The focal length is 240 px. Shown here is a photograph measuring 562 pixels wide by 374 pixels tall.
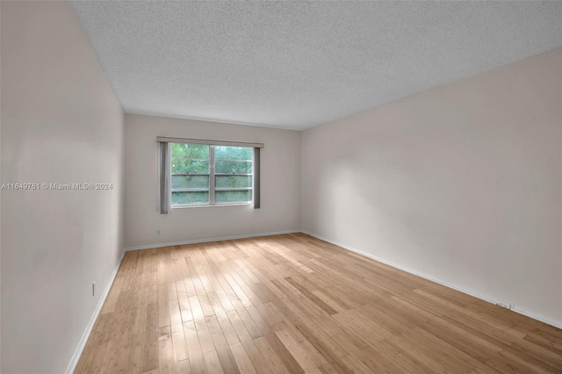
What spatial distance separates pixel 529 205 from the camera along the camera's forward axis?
237 cm

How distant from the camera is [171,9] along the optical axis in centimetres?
170

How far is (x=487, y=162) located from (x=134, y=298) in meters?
4.22

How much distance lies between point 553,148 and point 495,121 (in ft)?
1.82

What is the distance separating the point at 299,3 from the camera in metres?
1.65

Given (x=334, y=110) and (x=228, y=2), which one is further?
(x=334, y=110)

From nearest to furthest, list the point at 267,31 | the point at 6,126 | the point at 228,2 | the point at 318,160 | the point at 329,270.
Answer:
1. the point at 6,126
2. the point at 228,2
3. the point at 267,31
4. the point at 329,270
5. the point at 318,160

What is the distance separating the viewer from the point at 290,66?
101 inches

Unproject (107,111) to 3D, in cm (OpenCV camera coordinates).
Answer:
(-205, -89, 281)

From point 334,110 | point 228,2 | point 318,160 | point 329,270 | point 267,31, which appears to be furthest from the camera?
point 318,160

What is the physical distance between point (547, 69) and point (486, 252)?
1905 millimetres

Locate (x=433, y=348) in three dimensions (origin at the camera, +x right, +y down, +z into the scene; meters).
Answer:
(1.20, 1.28, 1.88)

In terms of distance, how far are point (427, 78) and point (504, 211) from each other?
1726 millimetres

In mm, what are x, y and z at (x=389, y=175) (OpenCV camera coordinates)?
(1730, -189, 3785)

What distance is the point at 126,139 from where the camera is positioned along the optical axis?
4348mm

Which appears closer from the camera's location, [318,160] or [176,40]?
[176,40]

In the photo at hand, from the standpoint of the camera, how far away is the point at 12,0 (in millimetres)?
1037

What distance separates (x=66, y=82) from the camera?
1.58 meters

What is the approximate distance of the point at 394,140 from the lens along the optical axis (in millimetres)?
3691

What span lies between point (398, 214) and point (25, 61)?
405 cm

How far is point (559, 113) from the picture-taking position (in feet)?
7.13

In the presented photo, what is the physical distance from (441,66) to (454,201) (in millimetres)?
1595

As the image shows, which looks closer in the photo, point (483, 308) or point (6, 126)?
point (6, 126)
